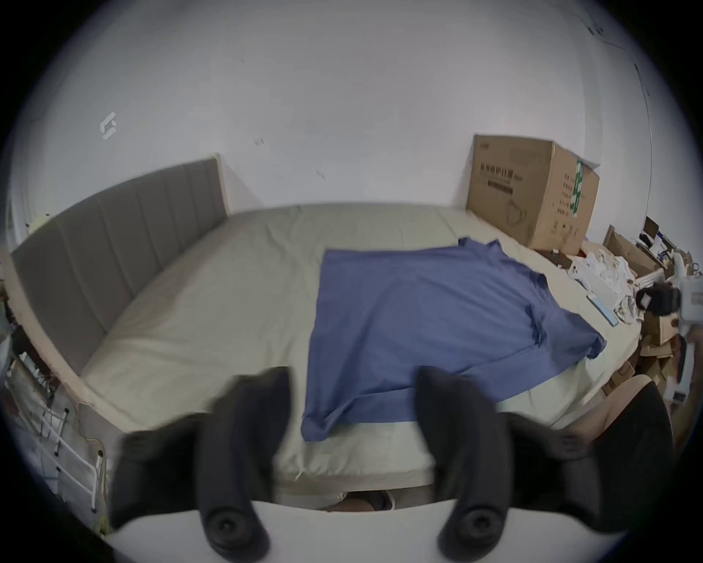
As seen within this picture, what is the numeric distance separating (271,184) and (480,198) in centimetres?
122.8

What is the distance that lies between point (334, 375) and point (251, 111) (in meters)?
1.288

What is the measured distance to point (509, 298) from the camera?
421 millimetres

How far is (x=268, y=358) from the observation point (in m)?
0.300

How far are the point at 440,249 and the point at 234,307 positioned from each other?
23.33 inches

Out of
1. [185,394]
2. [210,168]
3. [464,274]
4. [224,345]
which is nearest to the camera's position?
[185,394]

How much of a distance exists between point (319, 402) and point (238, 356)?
160 mm

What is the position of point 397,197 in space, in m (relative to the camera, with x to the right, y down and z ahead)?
(0.271, -0.507, 1.153)

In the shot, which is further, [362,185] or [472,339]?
[362,185]

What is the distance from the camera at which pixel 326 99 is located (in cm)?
81.1

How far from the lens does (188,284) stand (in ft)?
1.556

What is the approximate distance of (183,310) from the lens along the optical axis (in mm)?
383

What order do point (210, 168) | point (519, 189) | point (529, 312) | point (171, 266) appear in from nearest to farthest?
point (529, 312)
point (171, 266)
point (519, 189)
point (210, 168)

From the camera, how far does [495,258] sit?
0.571 m

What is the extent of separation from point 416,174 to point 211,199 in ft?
3.755

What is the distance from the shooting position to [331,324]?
1.204 feet

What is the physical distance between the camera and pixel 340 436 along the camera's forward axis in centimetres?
20.6

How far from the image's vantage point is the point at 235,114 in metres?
0.780

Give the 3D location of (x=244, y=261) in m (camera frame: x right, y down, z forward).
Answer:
(-0.320, -0.063, 0.568)

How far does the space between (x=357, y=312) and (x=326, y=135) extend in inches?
39.81

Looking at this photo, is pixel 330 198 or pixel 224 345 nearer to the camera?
pixel 224 345

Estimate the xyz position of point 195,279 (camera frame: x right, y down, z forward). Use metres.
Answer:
(-0.452, -0.009, 0.495)

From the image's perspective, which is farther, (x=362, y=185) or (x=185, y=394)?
(x=362, y=185)
